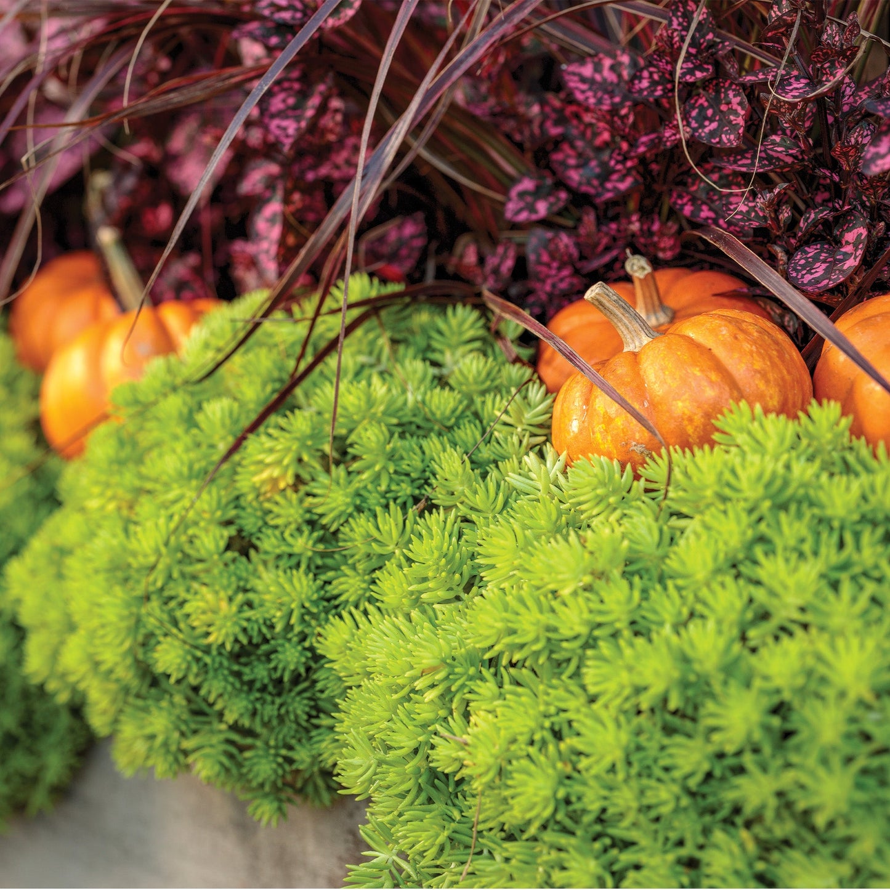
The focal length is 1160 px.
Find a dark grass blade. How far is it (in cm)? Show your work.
Location: (570, 357)
Opposite edges: (482, 291), (666, 442)
Apparent size = √((666 - 482)² + (442 - 291)²) = 238 px
Physical size ≈ 7.9 cm
Depth = focal length × physical size / apparent size = 1160 × 7.9 / 238 = 38.5 cm
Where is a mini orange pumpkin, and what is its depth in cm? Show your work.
Location: (676, 381)
Opposite edges: (554, 413), (796, 349)
Apparent size = √((796 - 554)² + (413 - 349)²) = 250 px
Physical size ≈ 8.3 cm
Depth = focal length × physical size / apparent size = 1160 × 8.3 / 250 = 38.5 cm
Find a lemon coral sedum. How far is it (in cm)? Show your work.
Location: (253, 534)
Opposite edges: (93, 725), (449, 307)
Apparent size = √((449 - 93)² + (725 - 307)²) = 549 px
Physical size ≈ 21.5 cm
Depth = focal length × physical size / apparent size = 1160 × 21.5 / 549 = 45.4 cm
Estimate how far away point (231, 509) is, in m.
0.454
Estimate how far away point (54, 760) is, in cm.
58.7
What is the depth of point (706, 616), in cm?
33.2
